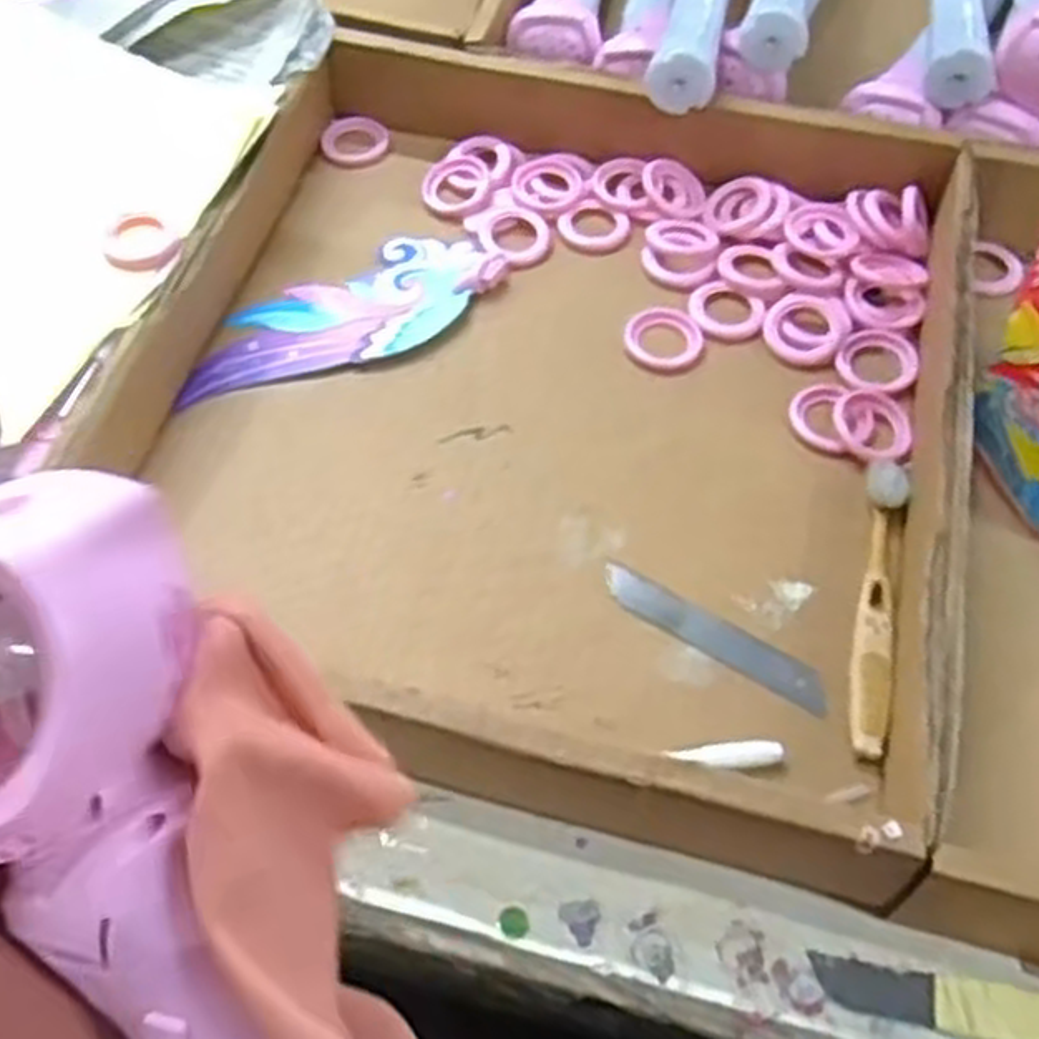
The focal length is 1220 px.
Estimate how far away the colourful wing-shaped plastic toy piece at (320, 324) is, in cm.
60.1
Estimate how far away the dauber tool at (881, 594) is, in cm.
49.9
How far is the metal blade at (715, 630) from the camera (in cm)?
50.1
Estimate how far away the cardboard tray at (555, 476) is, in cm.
55.1
